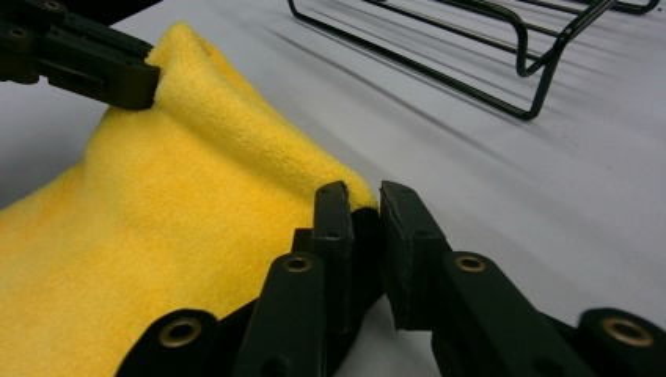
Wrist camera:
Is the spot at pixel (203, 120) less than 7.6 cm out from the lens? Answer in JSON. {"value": false}
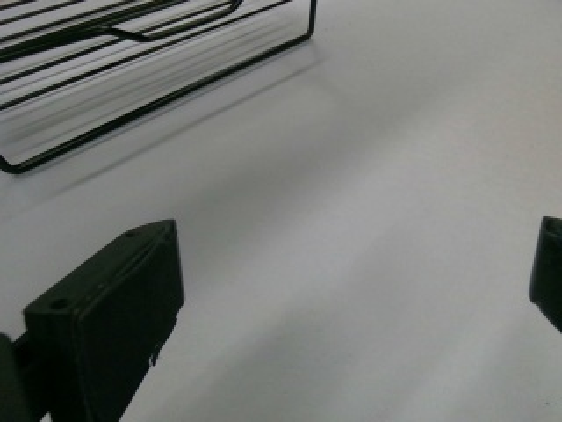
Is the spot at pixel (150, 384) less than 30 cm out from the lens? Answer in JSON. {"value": true}
